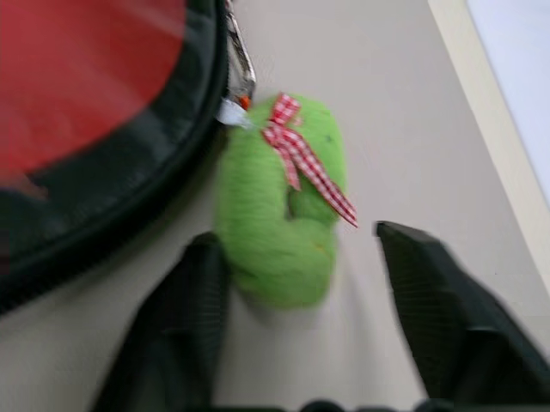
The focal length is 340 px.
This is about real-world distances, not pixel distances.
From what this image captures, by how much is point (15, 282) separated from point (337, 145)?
0.10 metres

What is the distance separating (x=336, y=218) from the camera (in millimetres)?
114

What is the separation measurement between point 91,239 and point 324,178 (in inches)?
2.61

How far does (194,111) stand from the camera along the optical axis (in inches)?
4.12

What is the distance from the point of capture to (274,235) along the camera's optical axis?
0.09 meters

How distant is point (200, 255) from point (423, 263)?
50 millimetres

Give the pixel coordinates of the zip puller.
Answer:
(243, 74)

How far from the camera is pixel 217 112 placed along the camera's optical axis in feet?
0.36

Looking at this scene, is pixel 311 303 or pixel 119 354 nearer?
pixel 119 354

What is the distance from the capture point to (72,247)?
7.7 cm

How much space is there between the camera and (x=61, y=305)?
0.267 ft

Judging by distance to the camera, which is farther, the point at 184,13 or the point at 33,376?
the point at 184,13

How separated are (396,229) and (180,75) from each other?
0.266 ft

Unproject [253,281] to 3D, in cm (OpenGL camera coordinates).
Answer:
(-0.4, -2.0, -9.1)

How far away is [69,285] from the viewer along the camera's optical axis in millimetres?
84

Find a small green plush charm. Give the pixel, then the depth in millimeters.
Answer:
(280,201), 93 millimeters

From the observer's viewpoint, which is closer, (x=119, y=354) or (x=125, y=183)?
(x=119, y=354)

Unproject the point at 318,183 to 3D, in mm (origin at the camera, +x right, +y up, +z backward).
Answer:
(15, 7, -103)

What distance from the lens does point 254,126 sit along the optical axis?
0.10 meters
